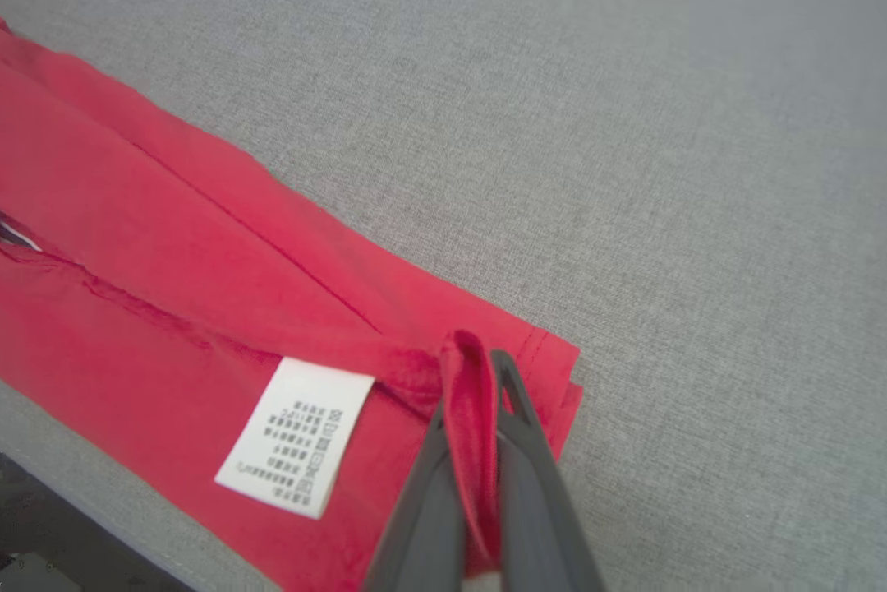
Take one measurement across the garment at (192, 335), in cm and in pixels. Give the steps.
Actual span ~ 12.1 cm
Edges: (119, 462), (281, 185)
Span in pixels = sqrt((281 - 119)**2 + (462 - 185)**2) = 321 px
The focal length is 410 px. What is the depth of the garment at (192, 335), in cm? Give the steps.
Depth = focal length * actual span / span in pixels = 410 * 12.1 / 321 = 15.5 cm
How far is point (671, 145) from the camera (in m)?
0.17
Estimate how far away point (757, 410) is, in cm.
14.2
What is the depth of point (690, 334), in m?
0.15
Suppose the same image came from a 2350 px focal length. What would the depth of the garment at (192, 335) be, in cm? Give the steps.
Depth = focal length * actual span / span in pixels = 2350 * 12.1 / 321 = 88.6 cm
